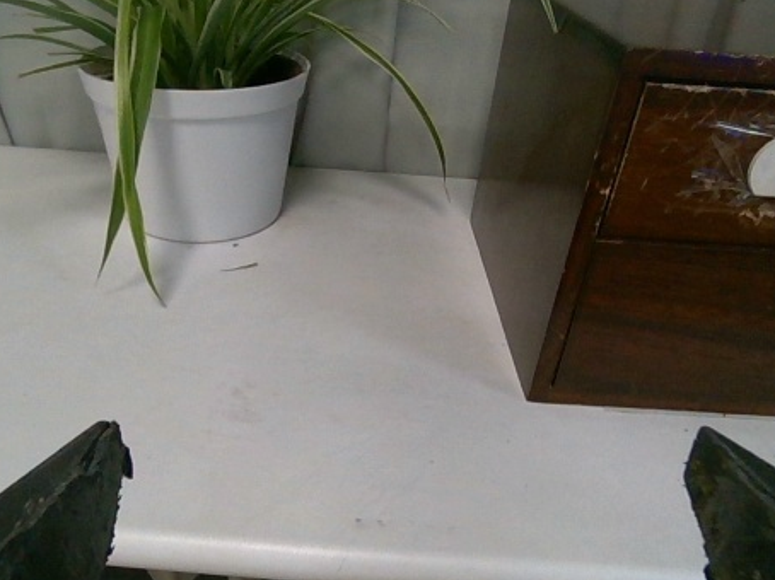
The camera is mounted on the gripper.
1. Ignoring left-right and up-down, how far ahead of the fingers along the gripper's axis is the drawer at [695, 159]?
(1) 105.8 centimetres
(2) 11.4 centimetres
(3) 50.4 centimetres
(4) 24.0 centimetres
(4)
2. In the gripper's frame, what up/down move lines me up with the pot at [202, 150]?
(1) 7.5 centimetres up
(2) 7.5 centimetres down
(2)
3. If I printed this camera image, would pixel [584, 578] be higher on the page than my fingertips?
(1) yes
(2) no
(2)
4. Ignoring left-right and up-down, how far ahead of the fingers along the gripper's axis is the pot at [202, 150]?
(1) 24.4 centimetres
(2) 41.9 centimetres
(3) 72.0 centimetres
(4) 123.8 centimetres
(2)
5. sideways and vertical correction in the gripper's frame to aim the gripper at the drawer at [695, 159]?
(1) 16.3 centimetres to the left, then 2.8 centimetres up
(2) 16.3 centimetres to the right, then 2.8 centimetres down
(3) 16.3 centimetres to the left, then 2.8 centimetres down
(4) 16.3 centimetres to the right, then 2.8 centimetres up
(2)
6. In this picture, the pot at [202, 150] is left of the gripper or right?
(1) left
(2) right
(1)
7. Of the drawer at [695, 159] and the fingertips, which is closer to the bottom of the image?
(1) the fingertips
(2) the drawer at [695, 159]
(1)
